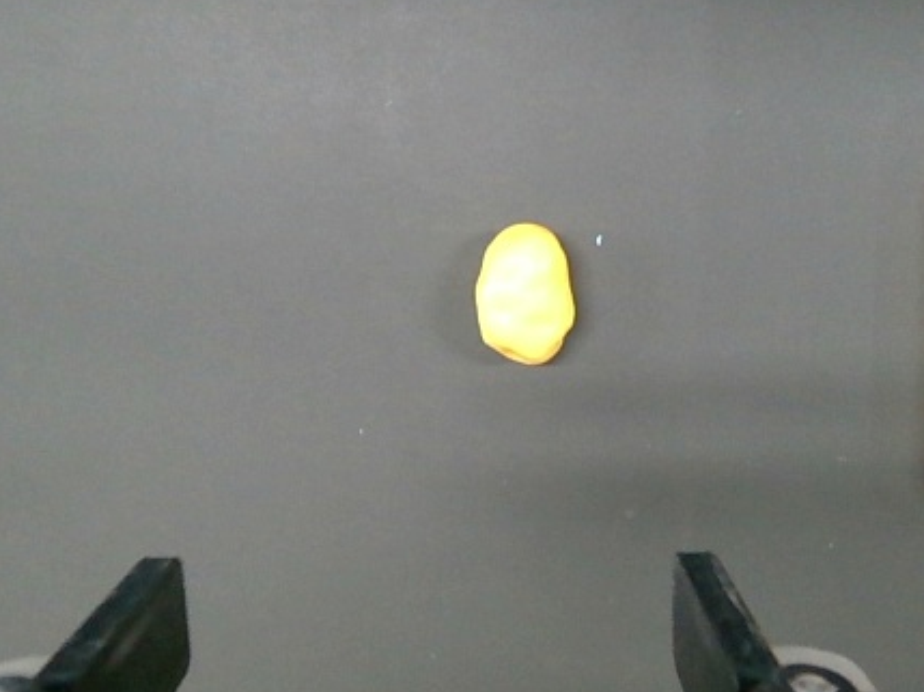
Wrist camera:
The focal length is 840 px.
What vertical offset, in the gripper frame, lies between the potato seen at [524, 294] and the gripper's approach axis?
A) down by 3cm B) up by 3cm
B)
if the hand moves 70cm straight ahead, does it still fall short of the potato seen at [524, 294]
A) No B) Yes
A)
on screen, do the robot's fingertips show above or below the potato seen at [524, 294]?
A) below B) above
A)
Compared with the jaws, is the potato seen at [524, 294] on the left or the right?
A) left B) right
B)
